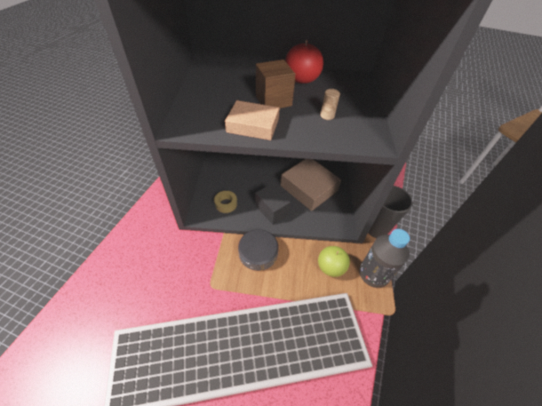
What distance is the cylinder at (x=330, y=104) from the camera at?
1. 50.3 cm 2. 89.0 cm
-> 1
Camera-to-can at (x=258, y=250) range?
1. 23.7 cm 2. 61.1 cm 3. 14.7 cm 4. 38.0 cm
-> 2
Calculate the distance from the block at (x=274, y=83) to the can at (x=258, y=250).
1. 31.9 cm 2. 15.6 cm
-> 1
